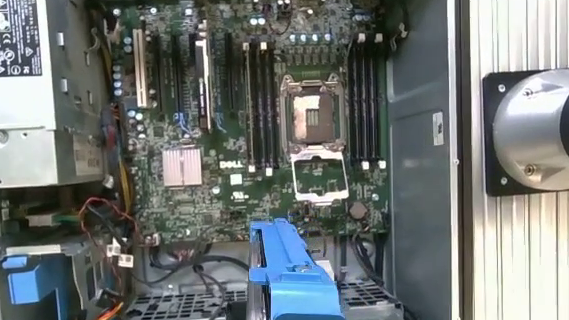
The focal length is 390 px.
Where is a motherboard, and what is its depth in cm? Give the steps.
Location: (250, 93)
Edges: (122, 114), (383, 101)
Span in pixels = √((383 - 122)² + (114 - 101)²) = 261 px
True span ≈ 30.8 cm
Depth = focal length × true span / span in pixels = 390 × 30.8 / 261 = 46.0 cm
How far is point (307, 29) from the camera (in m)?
0.457
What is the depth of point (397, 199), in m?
0.463
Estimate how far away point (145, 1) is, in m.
0.444
